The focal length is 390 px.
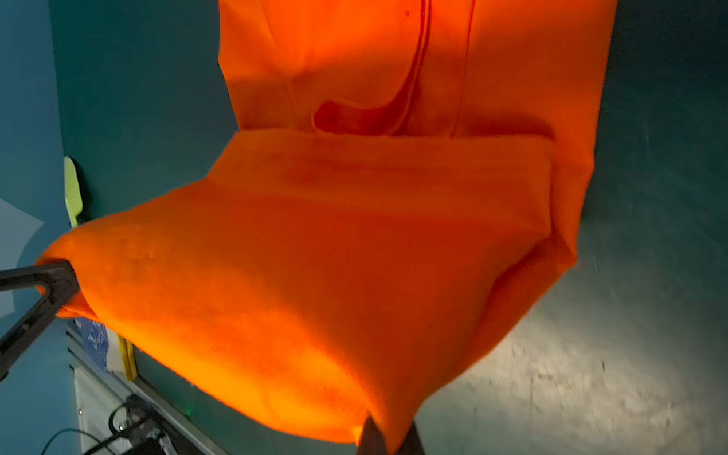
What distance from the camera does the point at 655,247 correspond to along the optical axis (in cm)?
17.2

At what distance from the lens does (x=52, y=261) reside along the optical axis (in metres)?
0.219

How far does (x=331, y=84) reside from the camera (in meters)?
0.247

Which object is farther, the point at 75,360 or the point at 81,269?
the point at 75,360

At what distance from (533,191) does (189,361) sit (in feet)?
0.520

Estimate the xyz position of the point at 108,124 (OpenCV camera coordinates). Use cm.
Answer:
(-29.7, -11.4, 46.2)

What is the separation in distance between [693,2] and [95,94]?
0.558 metres

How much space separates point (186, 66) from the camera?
0.356 m

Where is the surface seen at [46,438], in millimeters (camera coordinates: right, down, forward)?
(-531, 331, 679)

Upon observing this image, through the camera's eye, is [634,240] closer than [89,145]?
Yes

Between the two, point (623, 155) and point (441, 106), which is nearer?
point (623, 155)

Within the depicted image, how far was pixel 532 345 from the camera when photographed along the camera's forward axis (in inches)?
8.35

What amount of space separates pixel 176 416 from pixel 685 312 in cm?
51.2

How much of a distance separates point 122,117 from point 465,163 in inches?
16.25

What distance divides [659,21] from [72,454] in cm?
95.9

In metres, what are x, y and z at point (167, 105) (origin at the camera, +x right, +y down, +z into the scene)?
(-0.191, -0.113, 0.384)

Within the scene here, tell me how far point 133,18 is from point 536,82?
404 mm

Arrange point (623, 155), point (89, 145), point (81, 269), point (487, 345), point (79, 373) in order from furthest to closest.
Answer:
point (79, 373)
point (89, 145)
point (81, 269)
point (623, 155)
point (487, 345)

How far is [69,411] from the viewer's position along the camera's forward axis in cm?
69.2

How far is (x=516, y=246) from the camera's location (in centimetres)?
16.2

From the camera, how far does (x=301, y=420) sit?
120 millimetres

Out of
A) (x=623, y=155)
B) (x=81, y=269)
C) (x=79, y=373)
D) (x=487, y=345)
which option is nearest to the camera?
(x=487, y=345)

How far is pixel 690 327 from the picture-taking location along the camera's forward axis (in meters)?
0.169
